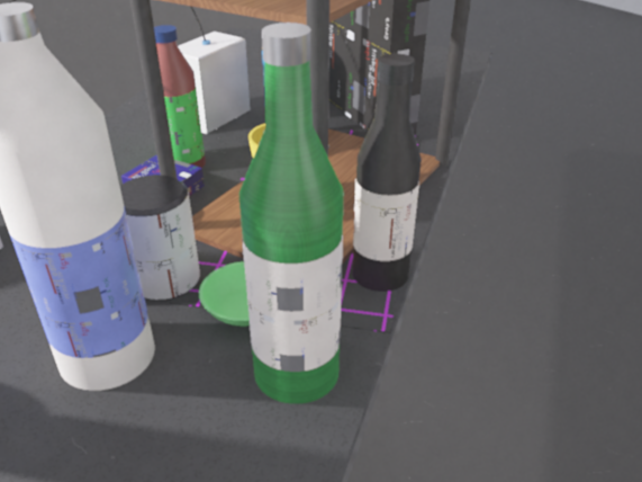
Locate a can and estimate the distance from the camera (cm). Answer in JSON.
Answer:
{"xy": [161, 235], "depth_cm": 59.2}

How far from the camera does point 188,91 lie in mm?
803

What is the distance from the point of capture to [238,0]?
1.795 ft

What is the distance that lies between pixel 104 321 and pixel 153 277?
11.7 centimetres

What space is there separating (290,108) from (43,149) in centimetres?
16.6

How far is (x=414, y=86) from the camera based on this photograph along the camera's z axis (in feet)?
2.96

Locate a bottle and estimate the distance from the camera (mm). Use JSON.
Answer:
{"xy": [62, 206], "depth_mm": 438}

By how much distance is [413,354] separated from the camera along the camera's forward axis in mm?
1617

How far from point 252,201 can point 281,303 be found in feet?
0.28

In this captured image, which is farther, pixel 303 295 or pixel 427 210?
pixel 427 210

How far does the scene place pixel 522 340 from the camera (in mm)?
1660

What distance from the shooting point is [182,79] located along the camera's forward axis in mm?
790

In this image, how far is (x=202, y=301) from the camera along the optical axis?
1.972 feet

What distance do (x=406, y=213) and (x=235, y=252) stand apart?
0.675 ft

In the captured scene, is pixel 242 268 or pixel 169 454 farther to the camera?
pixel 242 268

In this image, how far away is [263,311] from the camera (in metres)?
0.48

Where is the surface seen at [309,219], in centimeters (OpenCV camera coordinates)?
(-0.8, -1.5, 42.8)

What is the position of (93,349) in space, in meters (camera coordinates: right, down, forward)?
(-0.190, 0.091, 0.516)

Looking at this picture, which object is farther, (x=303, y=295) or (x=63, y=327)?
(x=63, y=327)
